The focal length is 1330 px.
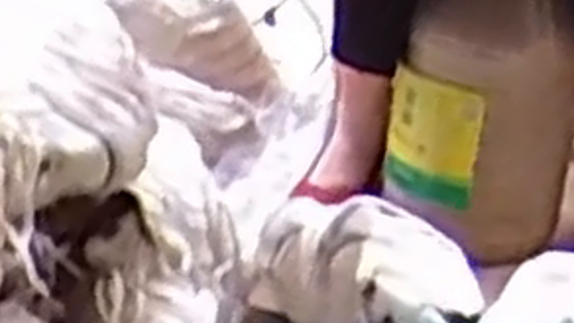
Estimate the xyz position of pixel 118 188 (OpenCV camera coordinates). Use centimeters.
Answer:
(-14.3, 2.3, 113.4)

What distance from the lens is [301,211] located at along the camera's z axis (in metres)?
1.321

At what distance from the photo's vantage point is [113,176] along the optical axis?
1.119 metres

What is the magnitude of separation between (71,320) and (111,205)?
0.467 feet

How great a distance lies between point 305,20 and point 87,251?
96.1cm

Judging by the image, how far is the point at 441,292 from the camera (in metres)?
1.293

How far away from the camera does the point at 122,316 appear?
4.018 feet

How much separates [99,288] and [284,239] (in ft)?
0.713

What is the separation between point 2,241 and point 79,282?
0.148 meters

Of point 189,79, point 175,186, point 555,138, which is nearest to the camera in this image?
point 175,186

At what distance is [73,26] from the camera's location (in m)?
1.159

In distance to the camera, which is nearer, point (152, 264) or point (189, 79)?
point (152, 264)

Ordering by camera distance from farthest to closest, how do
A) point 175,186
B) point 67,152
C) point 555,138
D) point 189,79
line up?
point 189,79 → point 555,138 → point 175,186 → point 67,152

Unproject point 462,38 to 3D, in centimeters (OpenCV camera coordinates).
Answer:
(19.7, -13.8, 153.1)

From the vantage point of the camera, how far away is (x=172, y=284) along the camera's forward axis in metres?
1.201

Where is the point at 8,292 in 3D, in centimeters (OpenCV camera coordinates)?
(-23.0, 10.9, 109.2)

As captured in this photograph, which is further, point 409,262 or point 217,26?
point 217,26

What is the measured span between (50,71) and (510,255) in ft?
2.151

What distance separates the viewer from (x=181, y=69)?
69.54 inches

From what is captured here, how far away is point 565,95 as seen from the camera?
146.6cm

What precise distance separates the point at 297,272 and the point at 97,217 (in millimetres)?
275

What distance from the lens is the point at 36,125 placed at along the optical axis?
104.9 centimetres
